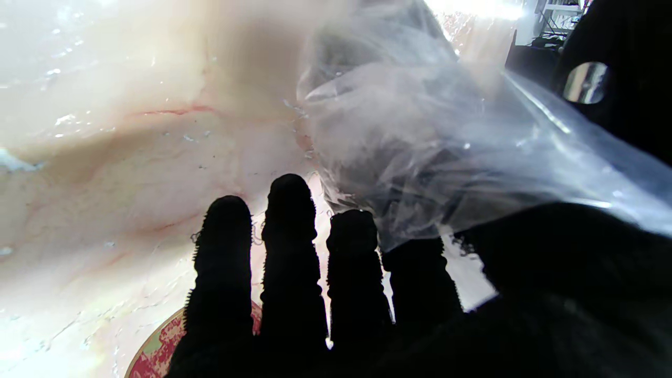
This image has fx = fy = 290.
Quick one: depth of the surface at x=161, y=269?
18.3 centimeters
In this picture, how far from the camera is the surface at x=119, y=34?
12.3 centimeters
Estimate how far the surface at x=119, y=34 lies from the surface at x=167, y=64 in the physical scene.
2.2 centimeters
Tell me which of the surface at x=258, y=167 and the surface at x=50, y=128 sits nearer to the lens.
The surface at x=50, y=128
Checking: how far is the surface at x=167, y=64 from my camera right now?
14.3 centimeters
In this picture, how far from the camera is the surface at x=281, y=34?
19.1 centimeters
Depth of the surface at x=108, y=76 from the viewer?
12.6 centimeters
